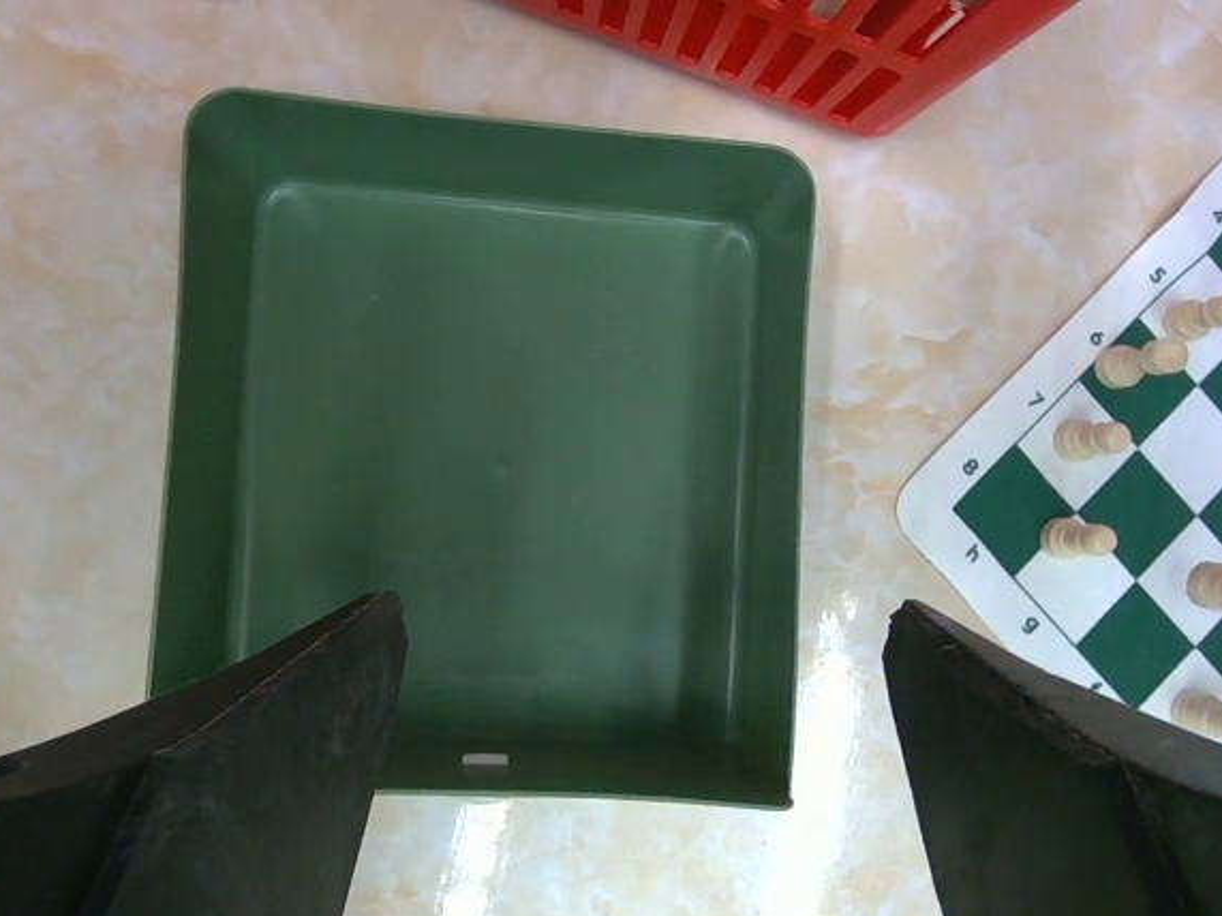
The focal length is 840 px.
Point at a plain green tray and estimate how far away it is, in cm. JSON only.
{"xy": [491, 354], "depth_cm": 29.8}
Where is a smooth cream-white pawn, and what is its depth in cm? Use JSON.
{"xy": [1190, 319], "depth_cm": 32.0}
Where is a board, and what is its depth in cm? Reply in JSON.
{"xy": [1210, 486], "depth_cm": 33.1}
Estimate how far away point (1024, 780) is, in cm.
9.4
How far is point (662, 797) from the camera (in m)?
0.238
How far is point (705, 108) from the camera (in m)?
0.309
